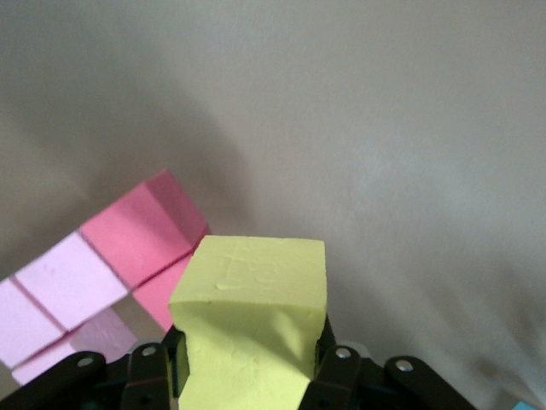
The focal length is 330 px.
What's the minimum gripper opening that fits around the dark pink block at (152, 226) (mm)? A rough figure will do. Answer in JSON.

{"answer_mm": 81}

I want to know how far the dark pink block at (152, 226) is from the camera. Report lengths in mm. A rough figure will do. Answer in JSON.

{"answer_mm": 240}

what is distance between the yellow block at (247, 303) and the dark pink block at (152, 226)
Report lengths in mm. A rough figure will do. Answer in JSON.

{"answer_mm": 143}

